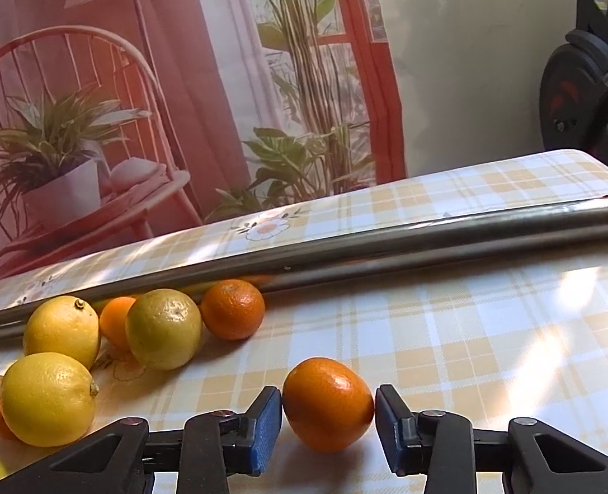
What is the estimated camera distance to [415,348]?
0.20 meters

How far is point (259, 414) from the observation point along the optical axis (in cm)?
10.8

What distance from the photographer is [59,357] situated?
196mm

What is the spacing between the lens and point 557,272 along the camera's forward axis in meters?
0.22

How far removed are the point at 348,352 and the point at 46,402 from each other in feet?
0.54

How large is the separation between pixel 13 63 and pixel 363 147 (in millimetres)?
707

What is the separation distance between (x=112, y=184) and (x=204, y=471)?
0.68 metres

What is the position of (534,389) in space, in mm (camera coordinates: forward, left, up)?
(157, -102, -61)

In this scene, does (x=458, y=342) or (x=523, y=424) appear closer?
(x=523, y=424)

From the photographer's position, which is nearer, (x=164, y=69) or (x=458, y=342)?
(x=458, y=342)

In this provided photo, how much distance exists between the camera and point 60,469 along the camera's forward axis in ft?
0.20

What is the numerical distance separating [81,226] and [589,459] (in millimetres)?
735

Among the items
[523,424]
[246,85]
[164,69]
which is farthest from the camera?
[246,85]

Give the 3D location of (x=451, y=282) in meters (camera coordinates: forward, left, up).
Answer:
(0.235, -0.086, -0.020)

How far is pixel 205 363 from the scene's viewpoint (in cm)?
23.0

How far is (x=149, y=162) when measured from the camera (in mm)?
682

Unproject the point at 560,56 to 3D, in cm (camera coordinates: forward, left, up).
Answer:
(87.4, -66.0, 53.1)

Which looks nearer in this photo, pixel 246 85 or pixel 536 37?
pixel 246 85

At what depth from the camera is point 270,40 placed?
0.71 m

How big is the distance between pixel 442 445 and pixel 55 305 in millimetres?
244

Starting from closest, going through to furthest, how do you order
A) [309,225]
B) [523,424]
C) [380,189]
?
[523,424] < [309,225] < [380,189]

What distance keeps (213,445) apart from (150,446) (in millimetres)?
16

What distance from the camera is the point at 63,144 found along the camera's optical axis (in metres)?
0.59
